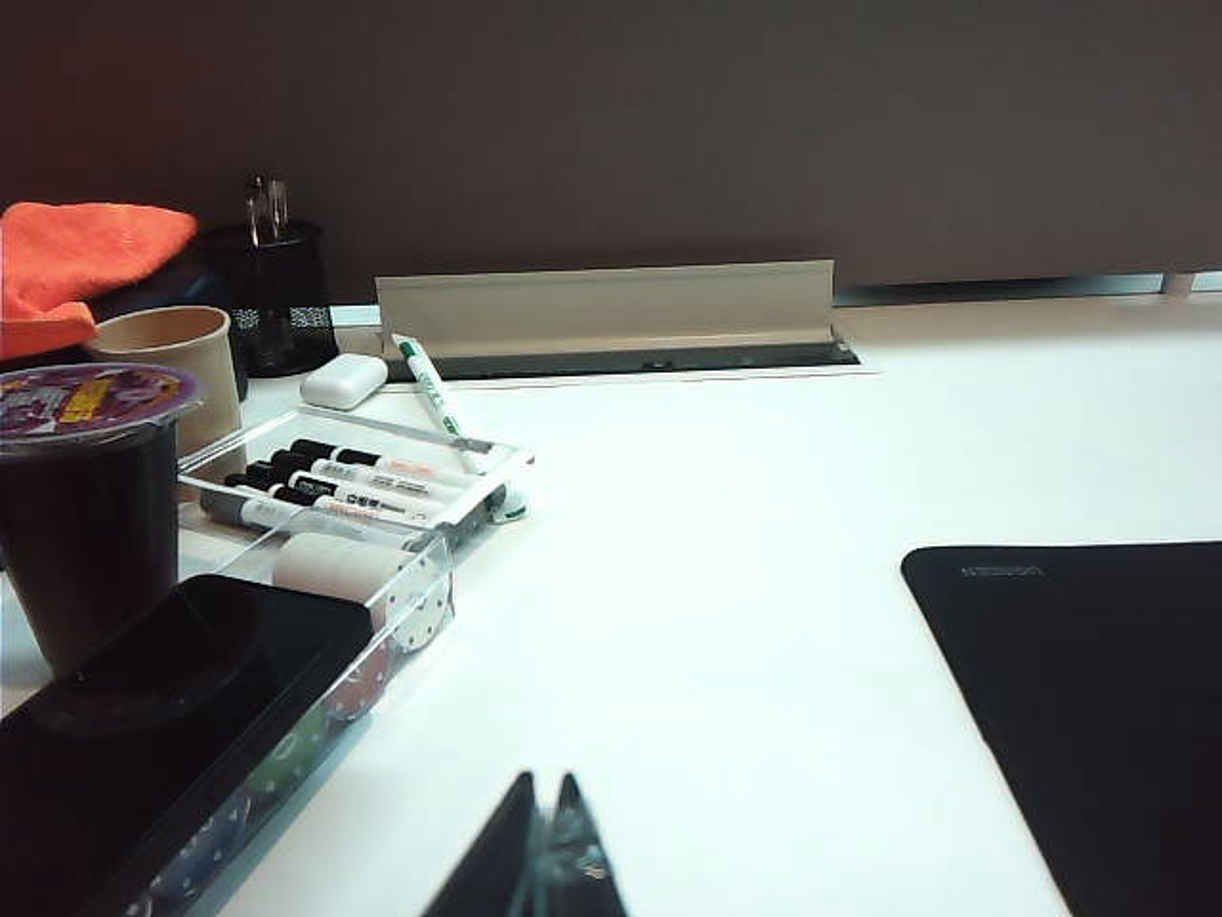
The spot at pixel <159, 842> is 2.0 inches above the table.
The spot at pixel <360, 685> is 0.9 inches above the table.
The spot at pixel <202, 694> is 2.2 inches above the table.
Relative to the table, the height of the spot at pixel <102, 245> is 4.3 inches.
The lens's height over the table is 9.2 inches.
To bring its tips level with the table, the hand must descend 6.2 inches.
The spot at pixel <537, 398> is 0.0 inches above the table.
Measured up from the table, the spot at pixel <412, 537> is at 1.6 inches.
